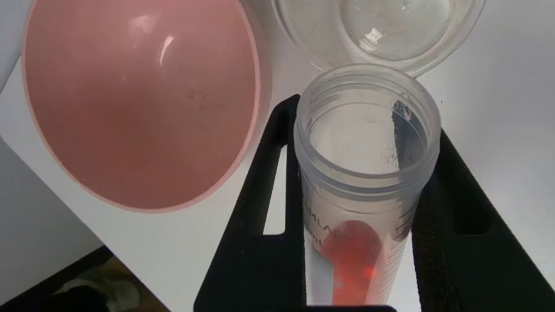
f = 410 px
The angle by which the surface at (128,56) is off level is 52 degrees.
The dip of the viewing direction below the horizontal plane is 65 degrees.
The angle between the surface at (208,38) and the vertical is 82 degrees.
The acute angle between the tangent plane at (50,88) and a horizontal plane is 74 degrees.
